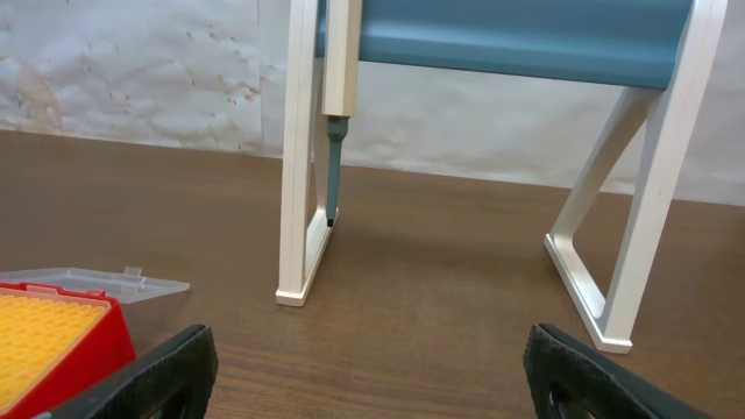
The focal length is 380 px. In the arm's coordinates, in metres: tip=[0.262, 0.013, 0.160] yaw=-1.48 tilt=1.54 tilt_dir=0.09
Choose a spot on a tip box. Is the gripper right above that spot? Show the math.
Tip box: at (48, 332)
Spot straight below the gripper: below the image
Offset right in the image ≈ -0.189 m
Offset up in the image ≈ 0.088 m
Image right, in the arm's axes = (cos(yaw), sin(yaw)) = (cos(-1.48), sin(-1.48)) = (0.091, -0.996)
Image up, in the arm's axes = (-sin(yaw), cos(yaw)) = (0.996, 0.091)
Move = offset right × image right + offset up × image up = -0.189 × (0.091, -0.996) + 0.088 × (0.996, 0.091) = (0.070, 0.196) m
New position = tip + move = (0.262, 0.013) + (0.070, 0.196) = (0.332, 0.209) m
Length of the move = √(0.070² + 0.196²) = 0.208 m
Lined up (within 0.02 m)? 0.208 ≥ 0.02, so no
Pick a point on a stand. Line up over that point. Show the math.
Stand: at (511, 42)
Spot straight below the gripper: below the image
Offset right in the image ≈ 0.094 m
Offset up in the image ≈ 0.232 m
Image right, in the arm's axes = (cos(yaw), sin(yaw)) = (cos(-1.48), sin(-1.48)) = (0.091, -0.996)
Image up, in the arm's axes = (-sin(yaw), cos(yaw)) = (0.996, 0.091)
Move = offset right × image right + offset up × image up = 0.094 × (0.091, -0.996) + 0.232 × (0.996, 0.091) = (0.240, -0.073) m
New position = tip + move = (0.262, 0.013) + (0.240, -0.073) = (0.502, -0.060) m
Length of the move = √(0.240² + (-0.073)²) = 0.251 m
Already lined up (within 0.02 m)? 0.251 ≥ 0.02, so no
